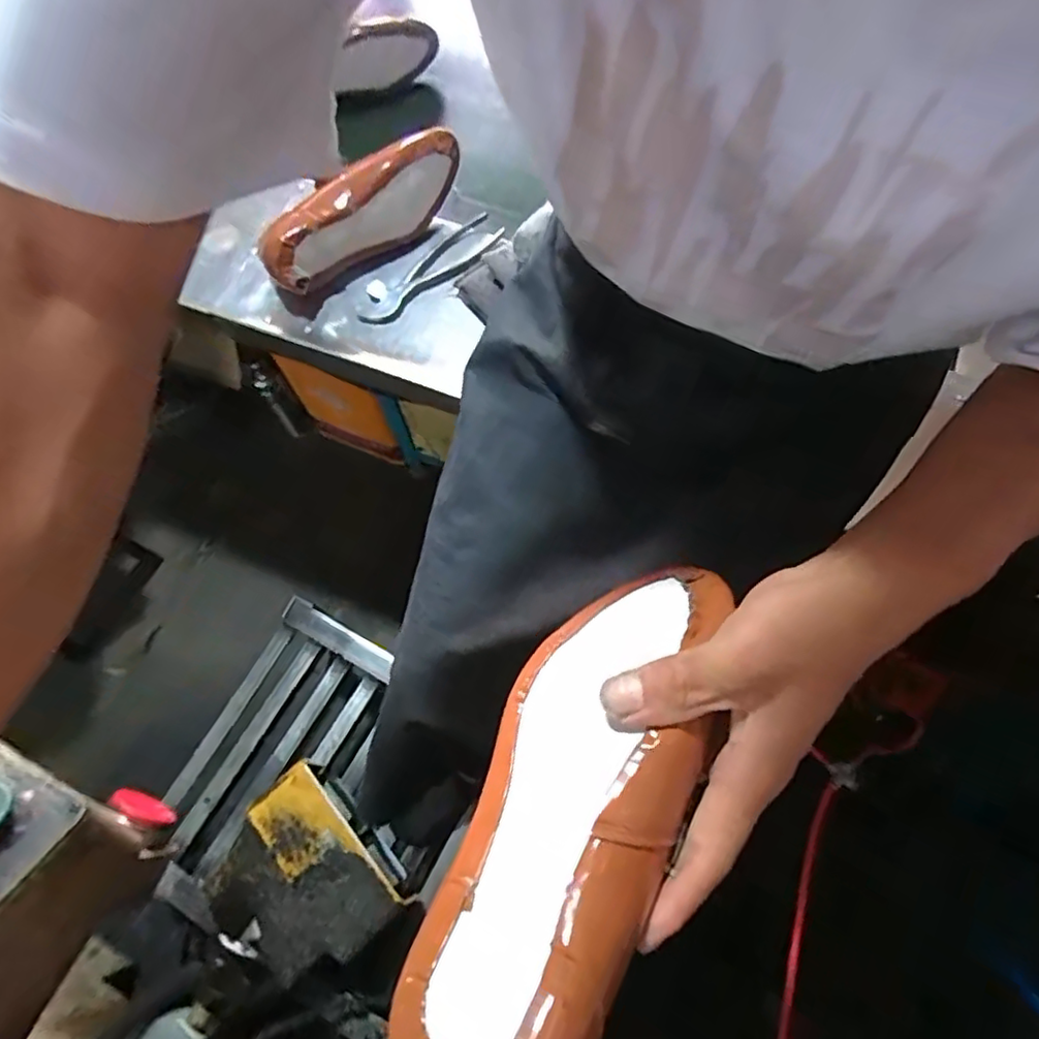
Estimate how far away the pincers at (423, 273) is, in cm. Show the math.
Endpoints: (362, 322), (487, 215)
True size ≈ 18.9 cm
Apparent size = √((487 − 362)² + (322 − 215)²) = 165 px
Focal length ≈ 640 px
Depth = focal length × true size ÷ apparent size = 640 × 18.9 ÷ 165 = 73.3 cm
